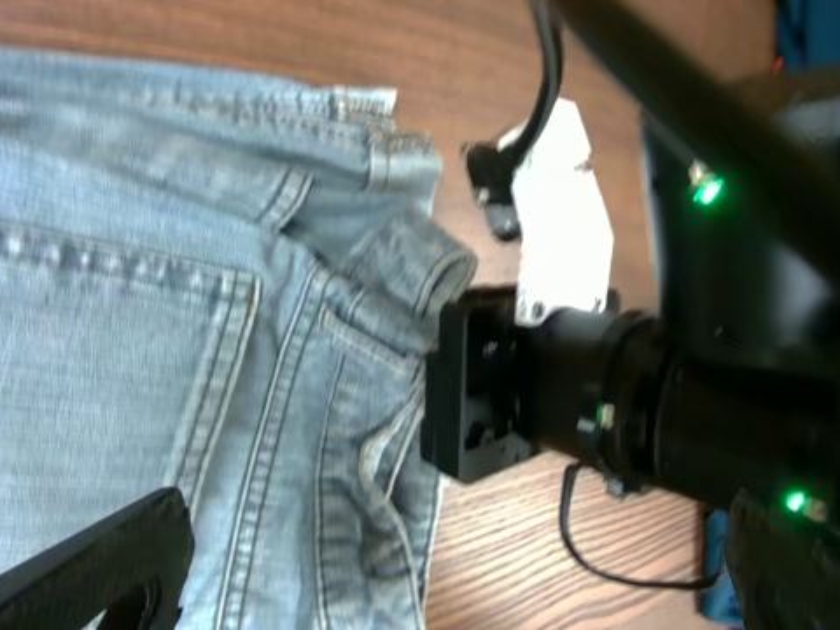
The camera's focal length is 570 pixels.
Left or right of the gripper: the denim at pixel (184, 265)?
From what I can see, left.
What distance along the pointing axis separates the jaws from the denim at pixel (184, 265)? A rough figure will do.
15 cm along the approach axis.
